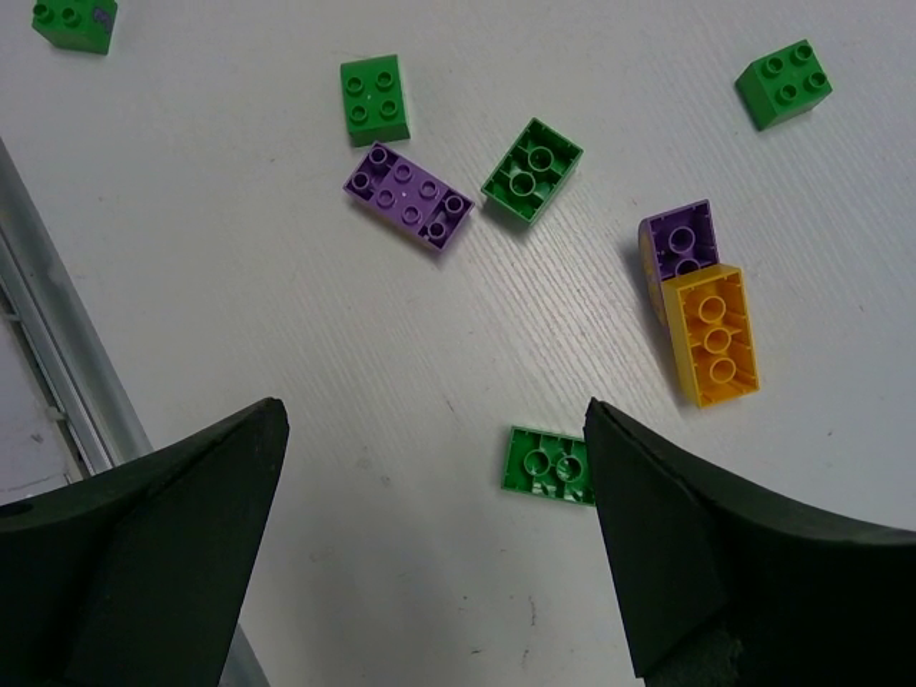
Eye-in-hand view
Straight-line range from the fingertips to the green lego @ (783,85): 10.5 in.
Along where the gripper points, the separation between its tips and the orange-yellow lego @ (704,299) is 4.1 in.
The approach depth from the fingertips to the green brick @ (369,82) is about 8.6 in.
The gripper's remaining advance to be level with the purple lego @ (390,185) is 6.7 in.
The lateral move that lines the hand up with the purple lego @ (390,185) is 1.2 in left.
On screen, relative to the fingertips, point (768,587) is lower.
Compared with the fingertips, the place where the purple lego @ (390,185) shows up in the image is higher.
